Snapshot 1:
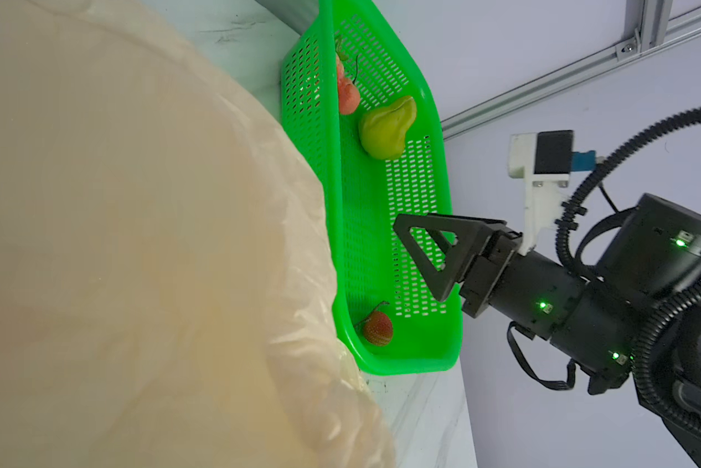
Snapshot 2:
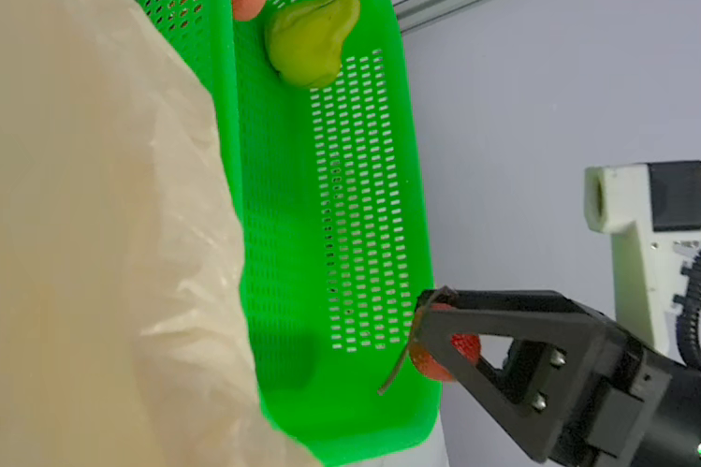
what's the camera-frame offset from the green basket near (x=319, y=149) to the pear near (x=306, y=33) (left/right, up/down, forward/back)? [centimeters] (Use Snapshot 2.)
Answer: Left by 1.3 cm; up by 8.3 cm; back by 5.1 cm
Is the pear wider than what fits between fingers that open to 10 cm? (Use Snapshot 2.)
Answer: Nope
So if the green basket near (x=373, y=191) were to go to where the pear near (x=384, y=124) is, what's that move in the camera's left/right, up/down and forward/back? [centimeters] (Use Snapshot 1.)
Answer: Right by 1.4 cm; up by 7.5 cm; back by 3.5 cm
